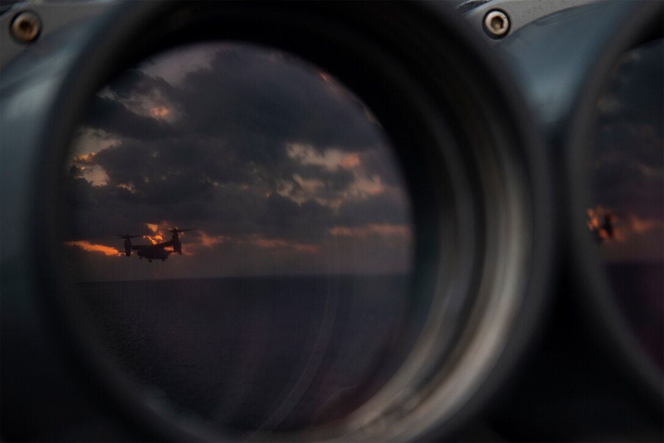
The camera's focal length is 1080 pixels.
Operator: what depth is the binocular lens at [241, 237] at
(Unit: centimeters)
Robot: 32.1 cm.
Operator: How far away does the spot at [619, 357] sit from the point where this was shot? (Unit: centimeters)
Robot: 32.2 cm.
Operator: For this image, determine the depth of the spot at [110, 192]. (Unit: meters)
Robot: 0.306 m.
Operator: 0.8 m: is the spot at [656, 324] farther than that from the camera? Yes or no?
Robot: No.
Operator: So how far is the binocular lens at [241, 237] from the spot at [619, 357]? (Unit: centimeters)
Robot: 11.8 cm.
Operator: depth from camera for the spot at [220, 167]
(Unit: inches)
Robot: 12.5 in.
